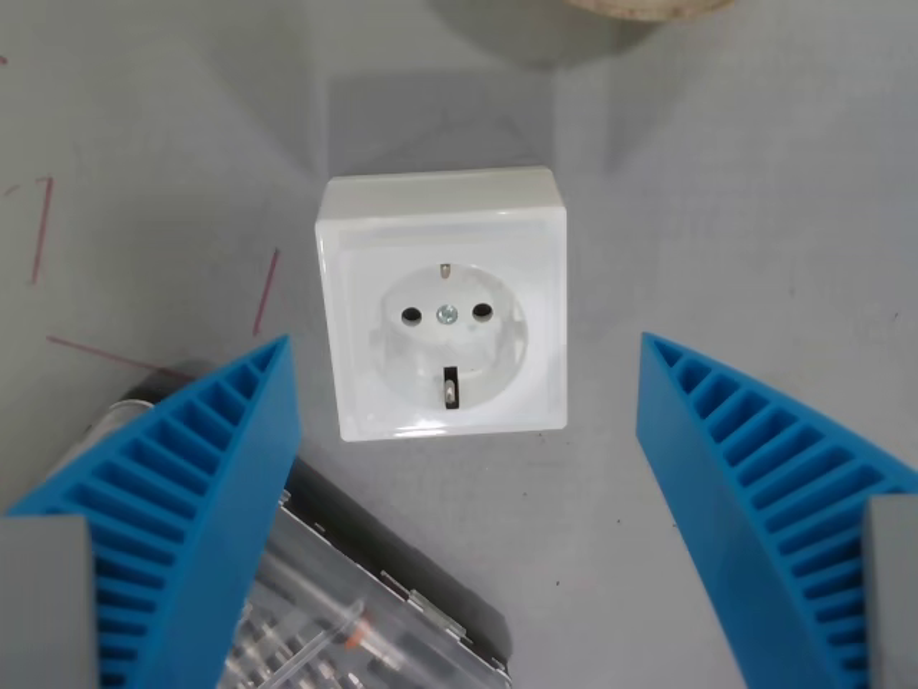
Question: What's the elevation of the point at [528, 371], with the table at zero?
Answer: about 4.8 centimeters

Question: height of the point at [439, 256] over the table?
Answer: about 4.7 centimeters

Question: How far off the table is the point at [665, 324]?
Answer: about 0.0 centimeters

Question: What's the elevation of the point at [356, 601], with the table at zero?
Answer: about 1.8 centimeters

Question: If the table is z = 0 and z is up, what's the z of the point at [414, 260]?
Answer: about 4.7 centimeters

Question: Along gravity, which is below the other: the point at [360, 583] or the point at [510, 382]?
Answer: the point at [360, 583]

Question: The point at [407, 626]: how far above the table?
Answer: about 1.7 centimeters

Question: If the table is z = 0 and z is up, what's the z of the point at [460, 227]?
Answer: about 4.6 centimeters

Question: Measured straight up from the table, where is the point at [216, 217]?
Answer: about 0.0 centimeters

